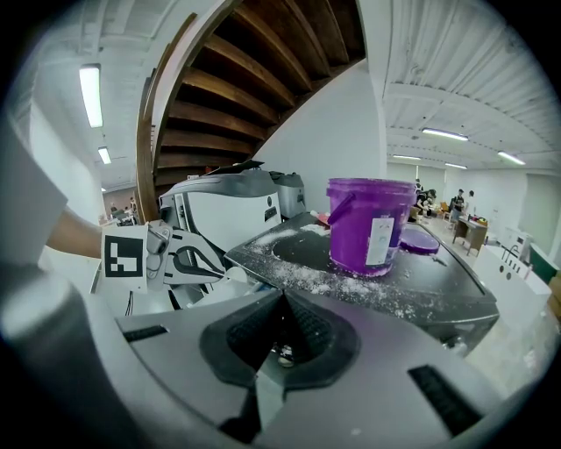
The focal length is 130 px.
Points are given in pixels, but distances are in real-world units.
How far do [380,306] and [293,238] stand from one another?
276 mm

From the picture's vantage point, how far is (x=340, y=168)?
1.33 metres

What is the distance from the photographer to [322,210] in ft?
5.13

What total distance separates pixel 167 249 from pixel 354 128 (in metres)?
1.71

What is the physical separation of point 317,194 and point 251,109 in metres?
1.16

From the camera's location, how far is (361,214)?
181 mm

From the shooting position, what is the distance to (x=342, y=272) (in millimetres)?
227

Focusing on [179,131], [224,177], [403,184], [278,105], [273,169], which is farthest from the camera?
[273,169]

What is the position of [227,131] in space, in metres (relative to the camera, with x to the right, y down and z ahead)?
(-0.588, -0.982, 1.147)

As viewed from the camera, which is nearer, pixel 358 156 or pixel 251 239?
pixel 251 239

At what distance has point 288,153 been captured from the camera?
152.1cm

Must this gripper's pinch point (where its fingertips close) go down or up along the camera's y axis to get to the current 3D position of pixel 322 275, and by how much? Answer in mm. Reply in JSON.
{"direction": "down", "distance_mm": 37}

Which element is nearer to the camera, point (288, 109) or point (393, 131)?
point (288, 109)

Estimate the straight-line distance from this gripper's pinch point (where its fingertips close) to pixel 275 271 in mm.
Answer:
138

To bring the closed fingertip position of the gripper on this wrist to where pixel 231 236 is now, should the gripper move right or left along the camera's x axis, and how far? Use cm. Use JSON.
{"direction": "left", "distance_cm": 21.1}

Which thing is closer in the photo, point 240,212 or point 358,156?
point 240,212

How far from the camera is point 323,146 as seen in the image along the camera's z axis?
4.341 ft

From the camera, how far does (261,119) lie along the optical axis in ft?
4.15

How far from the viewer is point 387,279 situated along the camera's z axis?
18.9 centimetres

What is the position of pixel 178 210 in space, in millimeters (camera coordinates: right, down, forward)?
(-512, -73, 541)

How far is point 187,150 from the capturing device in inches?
43.16

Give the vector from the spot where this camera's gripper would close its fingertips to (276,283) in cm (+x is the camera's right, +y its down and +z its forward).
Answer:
(-0.5, 4.5, 10.4)

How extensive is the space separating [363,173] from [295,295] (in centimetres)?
155.7

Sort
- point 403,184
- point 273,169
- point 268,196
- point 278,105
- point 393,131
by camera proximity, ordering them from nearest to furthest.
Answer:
point 403,184 < point 268,196 < point 278,105 < point 273,169 < point 393,131

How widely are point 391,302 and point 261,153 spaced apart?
195.0 centimetres

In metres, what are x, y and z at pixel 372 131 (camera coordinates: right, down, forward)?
(0.927, -0.988, 1.059)

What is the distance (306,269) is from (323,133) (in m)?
1.56
